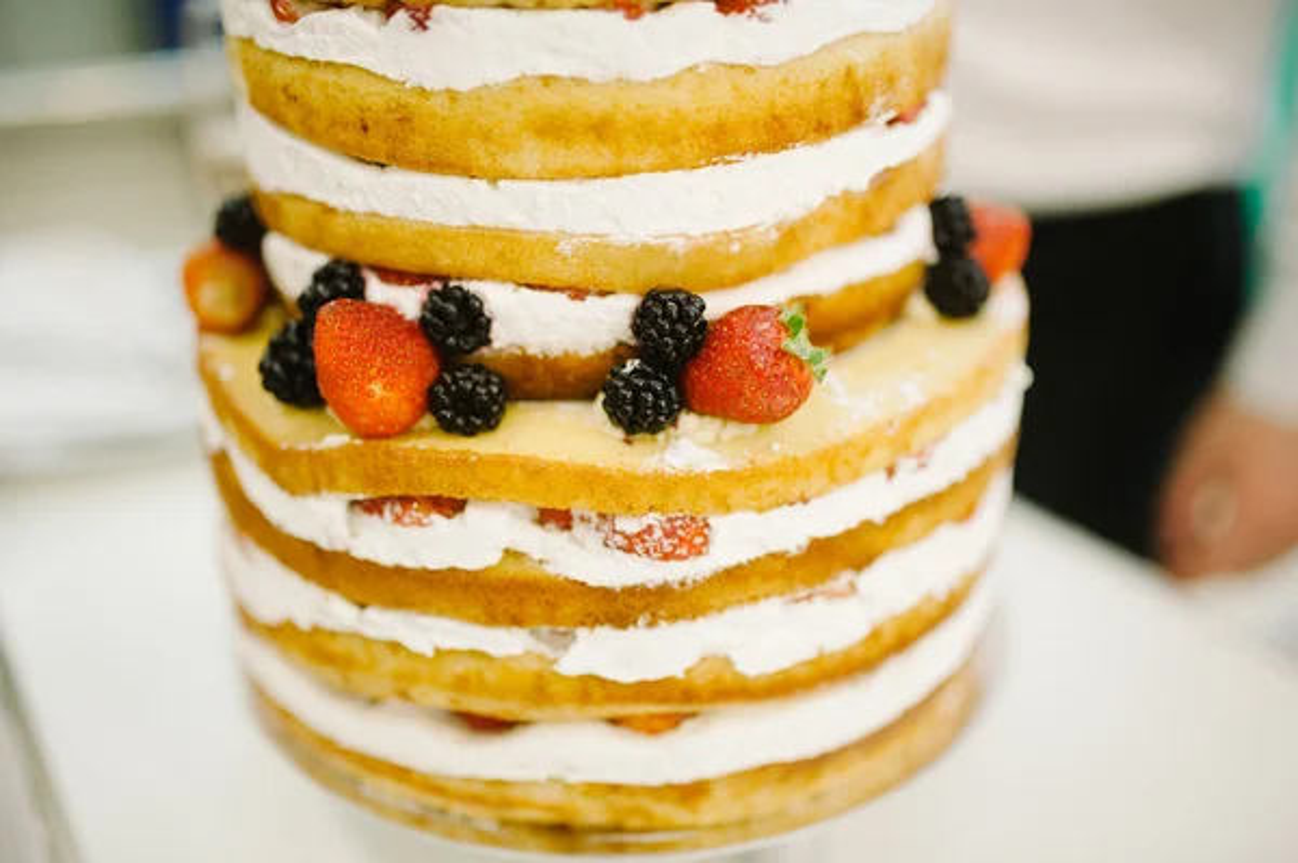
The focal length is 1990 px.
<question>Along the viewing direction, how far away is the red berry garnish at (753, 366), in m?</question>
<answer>0.542 metres from the camera.</answer>
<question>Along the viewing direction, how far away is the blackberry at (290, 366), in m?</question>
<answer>0.581 metres from the camera.</answer>
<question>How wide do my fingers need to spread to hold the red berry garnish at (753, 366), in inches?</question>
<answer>I'd put it at 1.3 inches.</answer>
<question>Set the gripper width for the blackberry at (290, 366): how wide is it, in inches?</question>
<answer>About 0.6 inches, judging by the image.</answer>
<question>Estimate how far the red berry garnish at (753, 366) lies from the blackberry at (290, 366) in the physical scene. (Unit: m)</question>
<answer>0.138 metres or so.</answer>
